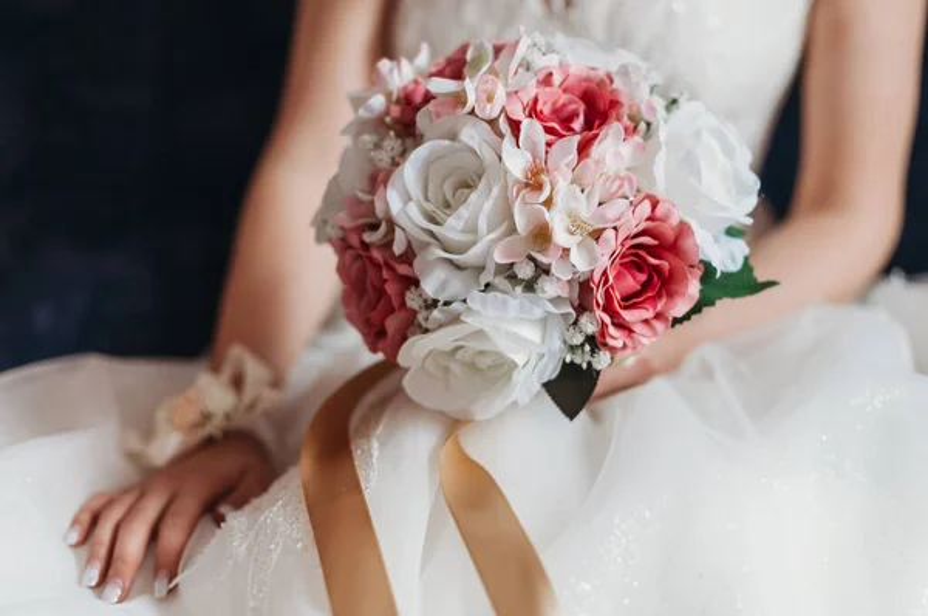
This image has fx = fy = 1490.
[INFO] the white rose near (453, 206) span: 93 mm
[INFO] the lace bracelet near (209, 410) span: 106 mm
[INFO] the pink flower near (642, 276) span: 79 mm
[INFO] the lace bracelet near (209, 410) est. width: 62 mm
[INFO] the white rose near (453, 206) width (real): 61 mm
